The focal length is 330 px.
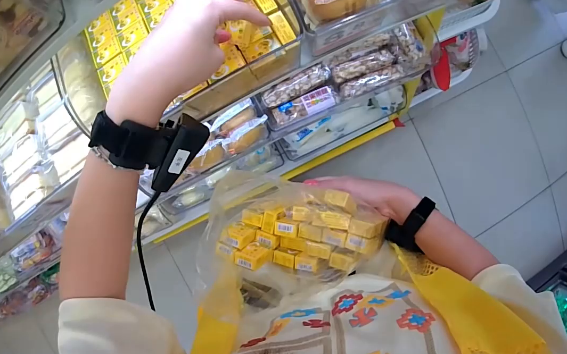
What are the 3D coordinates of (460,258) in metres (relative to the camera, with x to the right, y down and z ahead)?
(0.222, 0.099, 0.355)

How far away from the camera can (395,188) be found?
0.41m

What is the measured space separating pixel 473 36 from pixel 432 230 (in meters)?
0.78

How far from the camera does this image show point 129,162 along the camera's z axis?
0.770 ft

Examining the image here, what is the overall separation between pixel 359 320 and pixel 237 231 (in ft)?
0.56

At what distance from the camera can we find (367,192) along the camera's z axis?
16.11 inches

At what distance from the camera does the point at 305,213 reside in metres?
0.37

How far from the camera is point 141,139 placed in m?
0.24

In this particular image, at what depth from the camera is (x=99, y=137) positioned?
0.22m

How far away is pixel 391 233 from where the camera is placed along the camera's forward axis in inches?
17.75

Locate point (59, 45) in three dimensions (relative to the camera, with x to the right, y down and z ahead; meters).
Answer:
(-0.150, -0.093, 0.171)

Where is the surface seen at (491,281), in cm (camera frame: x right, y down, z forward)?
(24.3, 11.7, 31.0)

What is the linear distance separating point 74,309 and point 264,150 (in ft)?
1.89

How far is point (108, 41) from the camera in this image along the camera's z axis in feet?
1.13

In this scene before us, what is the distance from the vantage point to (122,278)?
261 millimetres
